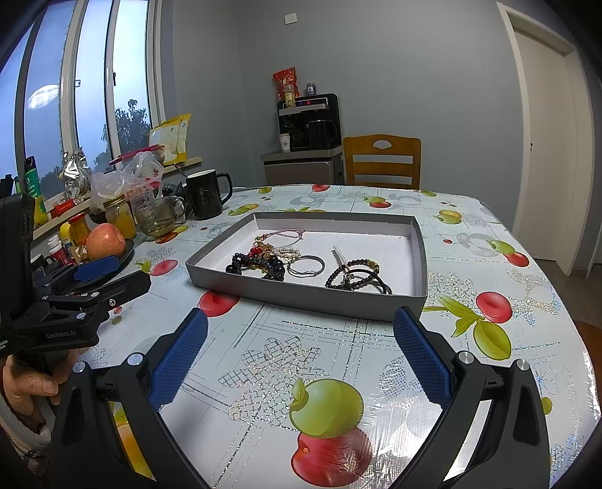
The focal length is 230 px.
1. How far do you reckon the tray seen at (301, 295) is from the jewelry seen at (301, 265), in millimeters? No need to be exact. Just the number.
92
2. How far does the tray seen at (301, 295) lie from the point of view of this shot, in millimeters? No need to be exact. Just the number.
227
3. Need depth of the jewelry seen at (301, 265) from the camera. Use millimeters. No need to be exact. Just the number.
317
